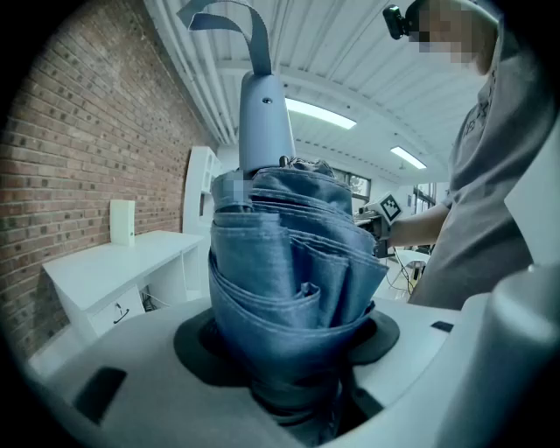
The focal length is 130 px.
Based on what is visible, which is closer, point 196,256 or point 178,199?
point 196,256

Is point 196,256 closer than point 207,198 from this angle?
Yes

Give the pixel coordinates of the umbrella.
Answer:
[289, 262]

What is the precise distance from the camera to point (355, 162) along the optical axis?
3.53 metres

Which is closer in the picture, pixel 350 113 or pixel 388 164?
pixel 350 113

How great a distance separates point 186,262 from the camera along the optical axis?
124.2 cm

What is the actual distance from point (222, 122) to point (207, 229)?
1.95m

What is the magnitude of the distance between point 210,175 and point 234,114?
140.2cm

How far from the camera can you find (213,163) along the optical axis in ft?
6.54

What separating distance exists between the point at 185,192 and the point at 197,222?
1.789 feet

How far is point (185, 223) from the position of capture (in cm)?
171.4

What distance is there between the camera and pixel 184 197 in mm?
1750

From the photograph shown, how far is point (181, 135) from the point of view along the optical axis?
1.31 m

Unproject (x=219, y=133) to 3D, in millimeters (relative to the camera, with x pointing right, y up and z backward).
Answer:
(-1310, 1872, -2246)

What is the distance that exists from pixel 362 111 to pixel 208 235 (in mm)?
3154

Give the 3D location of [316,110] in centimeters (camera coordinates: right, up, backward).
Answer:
(46.4, 158.8, -147.7)

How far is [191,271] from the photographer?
1263 mm

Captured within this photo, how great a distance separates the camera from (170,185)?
1.35 m
